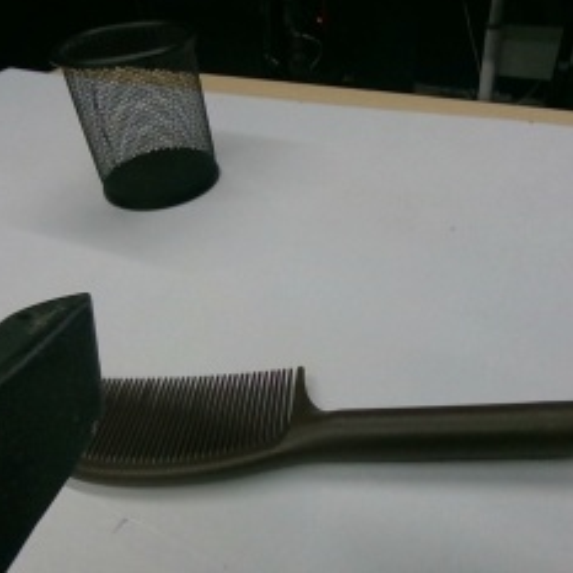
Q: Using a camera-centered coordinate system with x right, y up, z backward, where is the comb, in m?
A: (-0.047, -0.060, -0.210)
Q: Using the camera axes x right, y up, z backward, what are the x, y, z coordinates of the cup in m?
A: (-0.102, 0.117, -0.297)
